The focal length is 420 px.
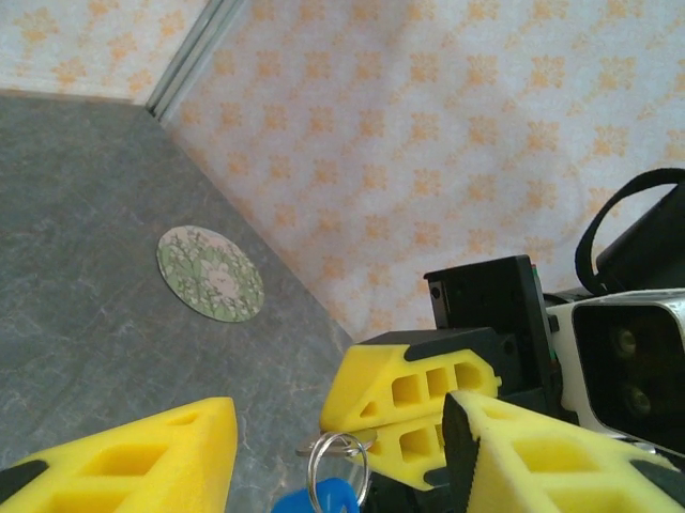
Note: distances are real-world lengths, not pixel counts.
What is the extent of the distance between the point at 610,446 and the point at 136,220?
62.7cm

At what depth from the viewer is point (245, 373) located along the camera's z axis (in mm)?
556

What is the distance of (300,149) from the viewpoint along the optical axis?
79.9 centimetres

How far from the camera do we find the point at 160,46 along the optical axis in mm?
747

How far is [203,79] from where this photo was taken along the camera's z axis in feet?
2.696

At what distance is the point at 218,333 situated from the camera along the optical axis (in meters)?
0.567

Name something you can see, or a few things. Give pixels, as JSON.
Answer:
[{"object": "keyring", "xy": [337, 470]}]

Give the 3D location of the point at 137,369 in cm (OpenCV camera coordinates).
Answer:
(-21.7, 12.1, 45.4)

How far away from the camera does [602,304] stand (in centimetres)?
13.2

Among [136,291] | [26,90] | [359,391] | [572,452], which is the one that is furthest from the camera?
[26,90]

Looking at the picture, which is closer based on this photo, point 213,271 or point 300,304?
point 213,271

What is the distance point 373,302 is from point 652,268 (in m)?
0.655

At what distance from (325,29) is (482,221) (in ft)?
1.408

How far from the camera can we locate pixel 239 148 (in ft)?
2.757

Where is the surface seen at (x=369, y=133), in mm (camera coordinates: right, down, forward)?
(58, -222, 749)

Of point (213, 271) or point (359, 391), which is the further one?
point (213, 271)

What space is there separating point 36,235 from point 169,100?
471mm

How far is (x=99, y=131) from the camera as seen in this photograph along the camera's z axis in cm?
66.3
